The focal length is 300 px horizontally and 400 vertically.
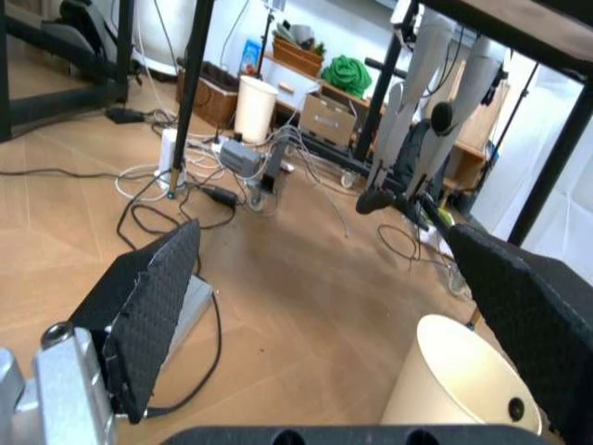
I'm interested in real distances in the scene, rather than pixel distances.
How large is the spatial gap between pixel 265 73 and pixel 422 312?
5.550 ft

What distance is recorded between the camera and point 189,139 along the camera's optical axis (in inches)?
61.65

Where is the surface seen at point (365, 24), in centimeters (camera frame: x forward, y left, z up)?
(234.9, -55.3, 118.7)

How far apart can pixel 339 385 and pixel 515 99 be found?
229.0 cm

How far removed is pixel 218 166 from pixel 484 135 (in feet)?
6.625

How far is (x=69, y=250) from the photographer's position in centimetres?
77.1

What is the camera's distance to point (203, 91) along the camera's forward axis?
1.863 meters

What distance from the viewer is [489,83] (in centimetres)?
108.5

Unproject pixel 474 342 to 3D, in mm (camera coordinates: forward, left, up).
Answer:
(639, -384, -186)

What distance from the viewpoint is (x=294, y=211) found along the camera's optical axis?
141.8 centimetres

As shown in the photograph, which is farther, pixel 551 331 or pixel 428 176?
pixel 428 176

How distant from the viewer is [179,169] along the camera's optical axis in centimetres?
109.0

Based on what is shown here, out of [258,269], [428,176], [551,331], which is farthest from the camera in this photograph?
[428,176]

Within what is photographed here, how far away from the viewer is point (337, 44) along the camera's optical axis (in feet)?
7.917

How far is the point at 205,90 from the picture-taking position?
185.6 centimetres

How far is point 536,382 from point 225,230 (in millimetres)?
1070

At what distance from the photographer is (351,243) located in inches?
55.26

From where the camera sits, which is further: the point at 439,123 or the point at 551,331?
the point at 439,123

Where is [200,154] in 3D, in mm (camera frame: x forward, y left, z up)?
(1508, 475, 271)

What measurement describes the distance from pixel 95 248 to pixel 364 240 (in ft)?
3.634

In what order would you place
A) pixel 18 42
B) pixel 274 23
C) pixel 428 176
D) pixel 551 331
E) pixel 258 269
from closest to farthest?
pixel 551 331 → pixel 258 269 → pixel 428 176 → pixel 18 42 → pixel 274 23

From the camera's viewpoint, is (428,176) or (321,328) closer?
(321,328)

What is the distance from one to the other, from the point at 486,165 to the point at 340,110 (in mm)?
1236
